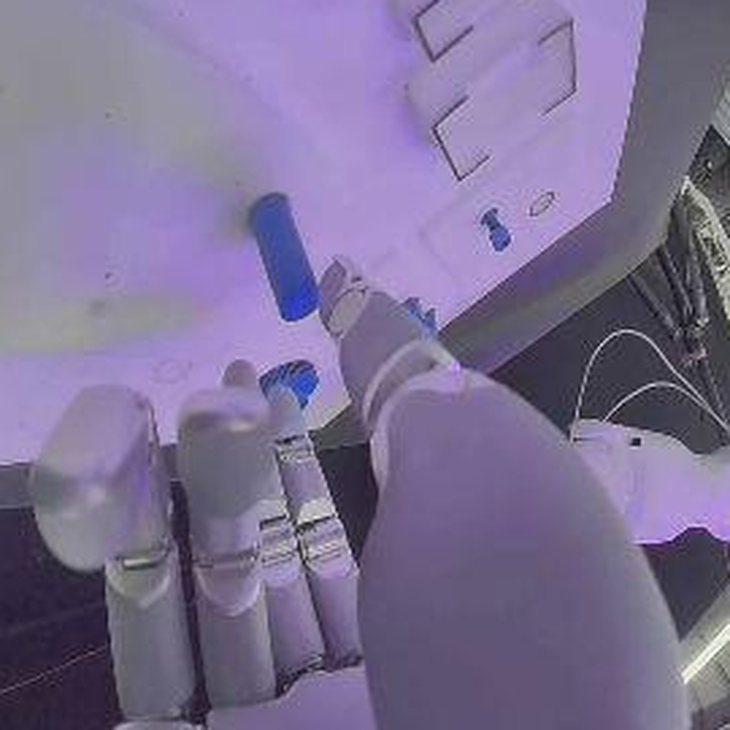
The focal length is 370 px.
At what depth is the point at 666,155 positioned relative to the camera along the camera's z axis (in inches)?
10.38

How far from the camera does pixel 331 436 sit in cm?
50.7

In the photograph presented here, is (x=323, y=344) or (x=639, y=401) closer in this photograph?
(x=323, y=344)

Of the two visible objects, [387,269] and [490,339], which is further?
[490,339]

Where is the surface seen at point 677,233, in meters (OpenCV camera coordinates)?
(0.595, -0.236, 0.546)

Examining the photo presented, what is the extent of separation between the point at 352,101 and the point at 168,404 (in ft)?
0.632

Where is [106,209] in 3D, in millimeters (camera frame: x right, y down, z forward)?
(-92, -48, 111)

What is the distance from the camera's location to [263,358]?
0.827 feet

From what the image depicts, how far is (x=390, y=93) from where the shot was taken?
0.444 feet

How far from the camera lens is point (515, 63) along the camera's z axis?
123 mm

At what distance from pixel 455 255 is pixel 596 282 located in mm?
426

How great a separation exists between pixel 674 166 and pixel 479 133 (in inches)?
13.06

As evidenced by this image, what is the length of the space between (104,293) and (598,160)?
0.312 meters

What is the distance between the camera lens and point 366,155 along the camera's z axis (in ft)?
0.513

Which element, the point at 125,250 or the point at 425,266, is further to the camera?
the point at 425,266

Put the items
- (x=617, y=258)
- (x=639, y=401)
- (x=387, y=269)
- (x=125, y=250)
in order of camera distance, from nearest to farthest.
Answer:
1. (x=125, y=250)
2. (x=387, y=269)
3. (x=617, y=258)
4. (x=639, y=401)

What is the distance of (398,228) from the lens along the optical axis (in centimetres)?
20.6

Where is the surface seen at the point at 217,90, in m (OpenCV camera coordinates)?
(-0.048, -0.072, 0.104)

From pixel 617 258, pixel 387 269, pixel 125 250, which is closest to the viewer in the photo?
pixel 125 250

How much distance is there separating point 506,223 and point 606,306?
1.798 ft

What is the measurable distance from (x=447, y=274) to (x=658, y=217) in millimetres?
394

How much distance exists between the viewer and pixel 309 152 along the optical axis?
0.466 ft

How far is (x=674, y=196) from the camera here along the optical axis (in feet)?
1.207
